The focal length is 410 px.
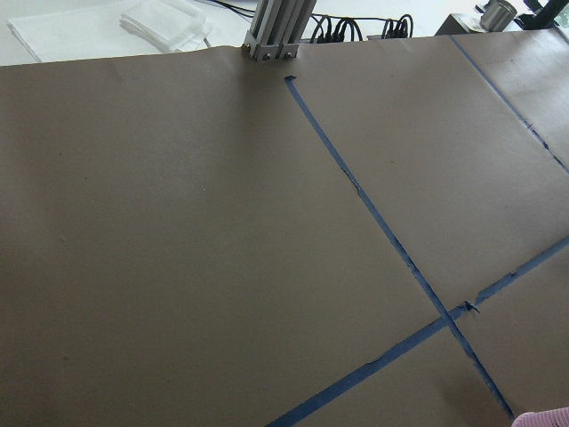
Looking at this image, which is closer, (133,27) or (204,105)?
(204,105)

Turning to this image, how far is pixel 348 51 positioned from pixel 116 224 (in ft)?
1.42

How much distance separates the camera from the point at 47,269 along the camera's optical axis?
31.4 centimetres

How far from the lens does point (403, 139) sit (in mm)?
547

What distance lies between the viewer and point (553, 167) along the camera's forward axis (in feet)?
2.10

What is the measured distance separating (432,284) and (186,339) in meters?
0.26

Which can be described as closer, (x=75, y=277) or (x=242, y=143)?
(x=75, y=277)

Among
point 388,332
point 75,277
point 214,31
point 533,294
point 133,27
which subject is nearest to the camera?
point 75,277

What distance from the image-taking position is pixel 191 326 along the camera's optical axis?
12.92 inches

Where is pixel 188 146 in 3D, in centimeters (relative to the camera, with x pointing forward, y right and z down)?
(42.0, -9.8, -7.1)

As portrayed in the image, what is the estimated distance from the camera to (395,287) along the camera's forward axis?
1.363ft

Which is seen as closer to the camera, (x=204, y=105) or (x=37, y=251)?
(x=37, y=251)

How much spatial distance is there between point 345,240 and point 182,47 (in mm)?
418

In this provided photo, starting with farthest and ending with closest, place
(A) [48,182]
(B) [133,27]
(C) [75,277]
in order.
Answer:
(B) [133,27]
(A) [48,182]
(C) [75,277]

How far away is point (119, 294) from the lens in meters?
0.32

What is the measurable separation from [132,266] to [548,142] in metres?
0.67

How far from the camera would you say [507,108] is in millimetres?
687

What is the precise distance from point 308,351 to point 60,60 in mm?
495

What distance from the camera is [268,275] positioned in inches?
14.76

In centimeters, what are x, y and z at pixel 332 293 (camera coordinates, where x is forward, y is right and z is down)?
(38.8, 4.5, 7.2)

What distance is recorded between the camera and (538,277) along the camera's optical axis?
1.625ft

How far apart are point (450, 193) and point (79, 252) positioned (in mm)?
423

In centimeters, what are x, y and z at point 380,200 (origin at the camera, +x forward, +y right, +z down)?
(47.3, 11.0, -1.7)
